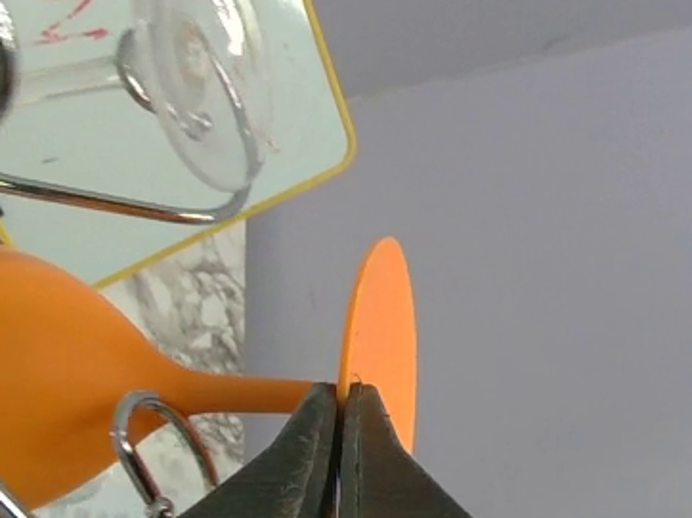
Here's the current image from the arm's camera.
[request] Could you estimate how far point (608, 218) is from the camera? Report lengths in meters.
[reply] ~0.825 m.
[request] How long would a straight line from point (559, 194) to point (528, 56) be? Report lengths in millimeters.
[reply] ~181 mm.
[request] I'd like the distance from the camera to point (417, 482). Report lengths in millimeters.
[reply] ~91 mm.
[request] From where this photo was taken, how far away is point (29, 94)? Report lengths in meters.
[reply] ~0.526 m.
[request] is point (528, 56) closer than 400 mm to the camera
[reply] Nope.
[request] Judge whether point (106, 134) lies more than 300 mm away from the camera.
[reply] Yep.
